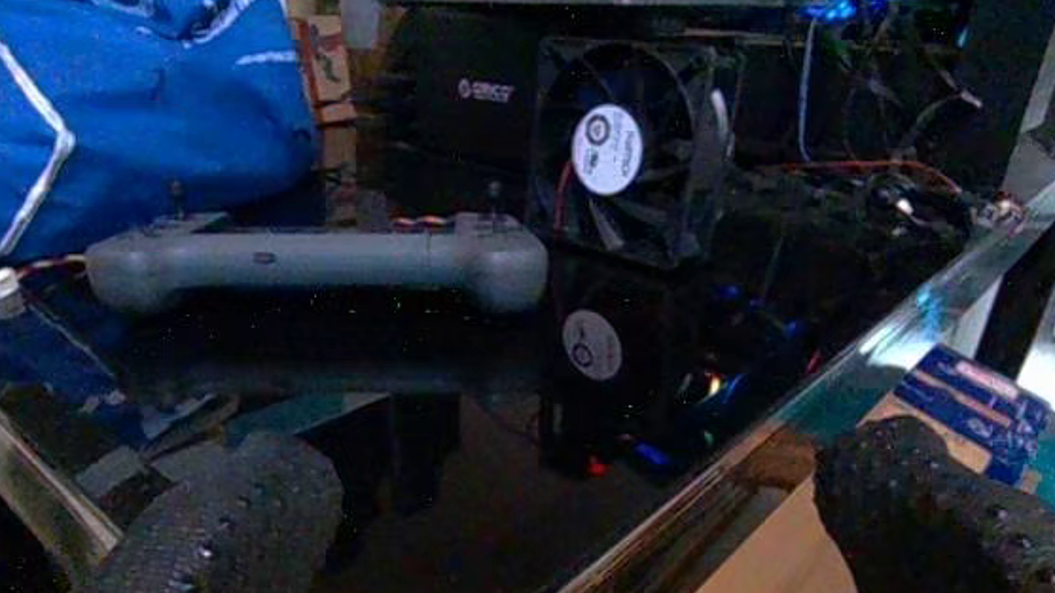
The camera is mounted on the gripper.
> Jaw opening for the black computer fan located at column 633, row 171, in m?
0.112 meters
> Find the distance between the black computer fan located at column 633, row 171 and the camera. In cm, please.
42.1 centimeters
